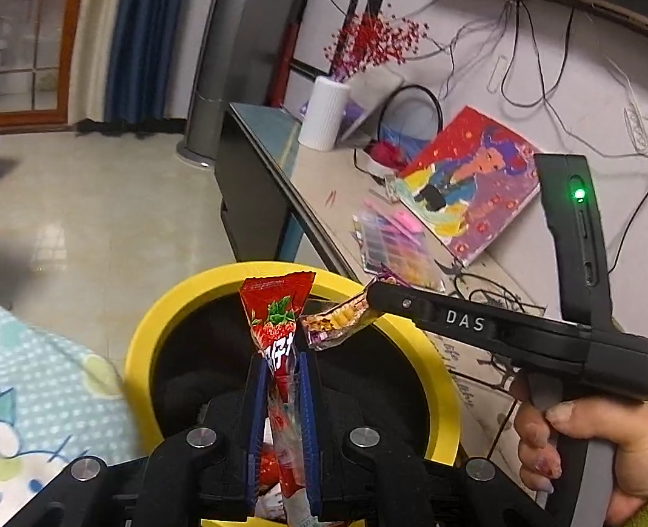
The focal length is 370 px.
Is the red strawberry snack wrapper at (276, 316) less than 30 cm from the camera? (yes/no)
yes
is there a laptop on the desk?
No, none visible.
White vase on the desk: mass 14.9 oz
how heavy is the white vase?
The white vase is listed at 14.9 oz.
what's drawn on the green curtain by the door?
The curtain is dark blue, and looks plain.
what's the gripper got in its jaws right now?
It's holding a red wrapper with a strawberry picture on it.
